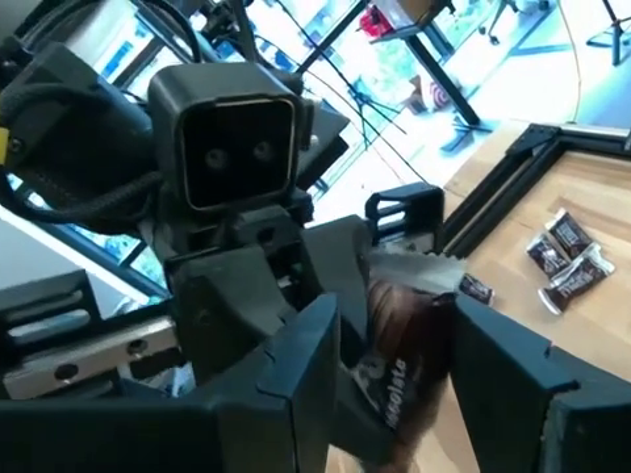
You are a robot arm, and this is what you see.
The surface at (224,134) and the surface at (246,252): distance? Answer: 0.05 m or so.
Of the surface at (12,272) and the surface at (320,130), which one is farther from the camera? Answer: My answer is the surface at (12,272).
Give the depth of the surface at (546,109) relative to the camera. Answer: It's about 2.25 m away.
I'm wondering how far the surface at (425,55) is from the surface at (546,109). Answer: About 0.81 m apart.
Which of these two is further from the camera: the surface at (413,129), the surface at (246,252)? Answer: The surface at (413,129) is the farther one.
